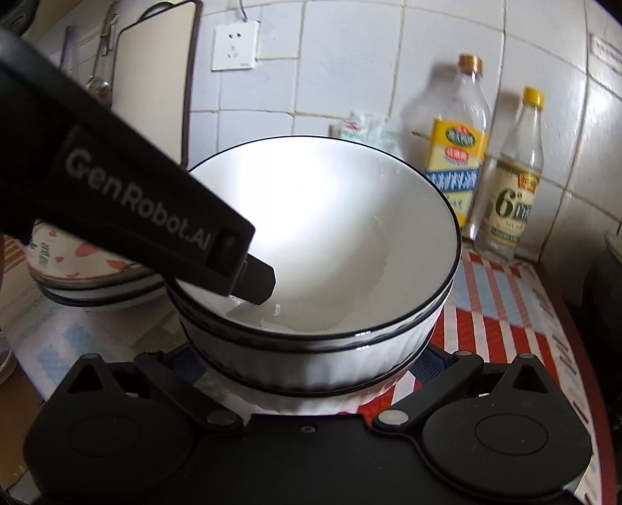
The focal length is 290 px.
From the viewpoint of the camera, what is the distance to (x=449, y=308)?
9.61 inches

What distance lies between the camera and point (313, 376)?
2.54 inches

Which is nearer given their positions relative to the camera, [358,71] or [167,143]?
[358,71]

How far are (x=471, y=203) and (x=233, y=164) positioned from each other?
356mm

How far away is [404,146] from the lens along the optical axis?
1.197 ft

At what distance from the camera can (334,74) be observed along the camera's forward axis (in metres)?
0.355

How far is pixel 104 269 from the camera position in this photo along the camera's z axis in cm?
19.4

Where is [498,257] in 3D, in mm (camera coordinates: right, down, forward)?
(261, -19, 331)

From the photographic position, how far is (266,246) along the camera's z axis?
0.434 ft

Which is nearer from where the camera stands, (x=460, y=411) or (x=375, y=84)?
(x=460, y=411)

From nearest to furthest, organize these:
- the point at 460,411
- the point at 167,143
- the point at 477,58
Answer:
1. the point at 460,411
2. the point at 477,58
3. the point at 167,143

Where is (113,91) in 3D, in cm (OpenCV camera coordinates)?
(-44.6, -41.5, 45.3)

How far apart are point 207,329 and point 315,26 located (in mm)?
464

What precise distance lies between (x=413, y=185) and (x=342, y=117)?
337 millimetres

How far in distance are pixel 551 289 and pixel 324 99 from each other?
434 mm

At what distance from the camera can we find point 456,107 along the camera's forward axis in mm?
293

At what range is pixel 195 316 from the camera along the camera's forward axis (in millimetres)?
65

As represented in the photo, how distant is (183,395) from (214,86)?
531 millimetres

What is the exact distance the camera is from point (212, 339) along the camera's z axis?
65 millimetres

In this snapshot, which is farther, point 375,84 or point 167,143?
point 167,143

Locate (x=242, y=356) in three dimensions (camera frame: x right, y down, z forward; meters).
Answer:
(-0.015, 0.020, 0.064)

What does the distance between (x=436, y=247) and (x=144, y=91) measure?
2.024 ft

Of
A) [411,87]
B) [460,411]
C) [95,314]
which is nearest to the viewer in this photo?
[460,411]
